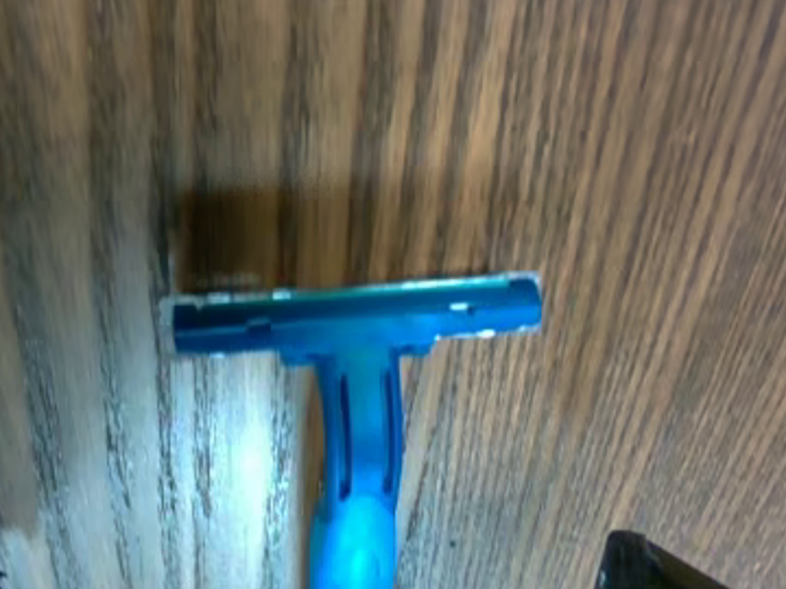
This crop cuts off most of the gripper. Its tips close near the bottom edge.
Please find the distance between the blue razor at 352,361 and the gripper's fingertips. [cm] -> 3.4
